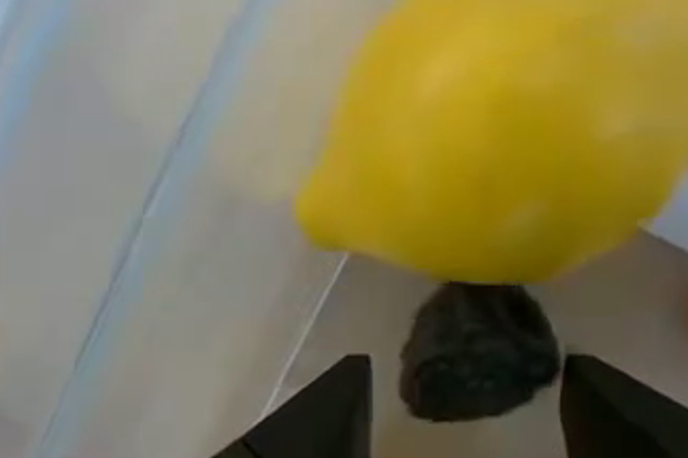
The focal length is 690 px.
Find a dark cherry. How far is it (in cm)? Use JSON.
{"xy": [478, 350], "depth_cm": 9.8}
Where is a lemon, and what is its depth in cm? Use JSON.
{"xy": [527, 107], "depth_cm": 8.1}
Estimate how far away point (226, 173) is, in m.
0.118
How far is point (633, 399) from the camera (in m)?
0.086
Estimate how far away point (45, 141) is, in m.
0.118
